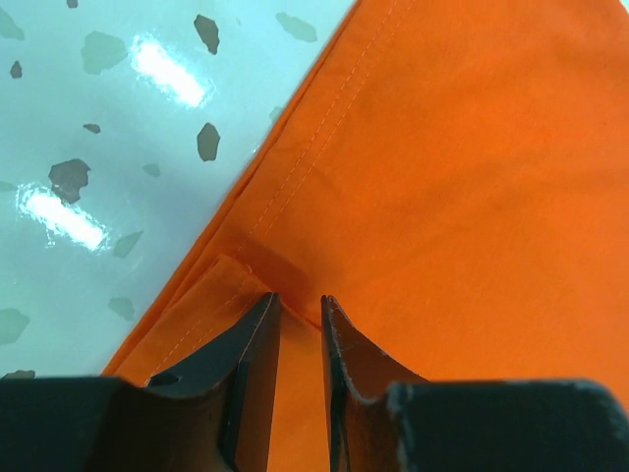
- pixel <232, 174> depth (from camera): 15.0 cm
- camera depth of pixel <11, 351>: 14.3 cm
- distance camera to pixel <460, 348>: 20.3 cm
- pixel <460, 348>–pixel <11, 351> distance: 20.1 cm
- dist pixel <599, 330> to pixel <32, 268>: 29.4 cm
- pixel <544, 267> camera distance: 20.6 cm
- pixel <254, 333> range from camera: 10.2 cm
